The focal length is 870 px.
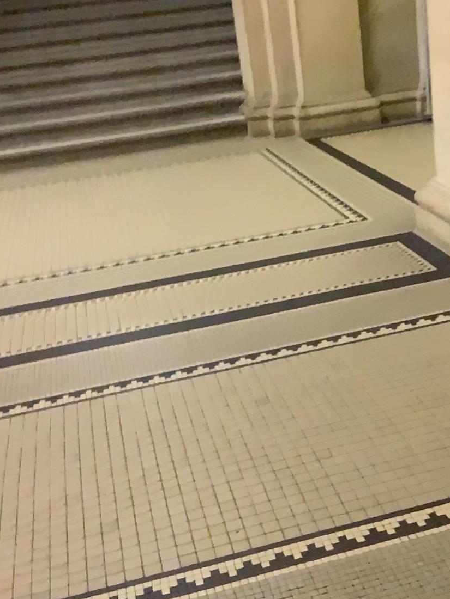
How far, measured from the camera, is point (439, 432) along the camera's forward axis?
100 inches

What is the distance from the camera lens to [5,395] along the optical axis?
126 inches

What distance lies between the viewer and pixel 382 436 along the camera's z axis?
2588mm

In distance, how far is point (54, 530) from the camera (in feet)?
7.81

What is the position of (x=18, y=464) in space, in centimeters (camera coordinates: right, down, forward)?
(-62, 50, 273)

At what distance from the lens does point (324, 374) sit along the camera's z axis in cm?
301

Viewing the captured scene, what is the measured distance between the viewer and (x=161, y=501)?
2.44 metres

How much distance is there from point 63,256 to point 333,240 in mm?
1438

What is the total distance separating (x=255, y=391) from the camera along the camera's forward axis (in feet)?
9.79

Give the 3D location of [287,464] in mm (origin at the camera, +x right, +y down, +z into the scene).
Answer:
(182, 473, 2525)

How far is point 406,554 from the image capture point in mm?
2076

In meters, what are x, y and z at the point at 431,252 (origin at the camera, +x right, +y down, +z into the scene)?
(0.95, -0.22, 3.95)

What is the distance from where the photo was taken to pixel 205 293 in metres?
3.90
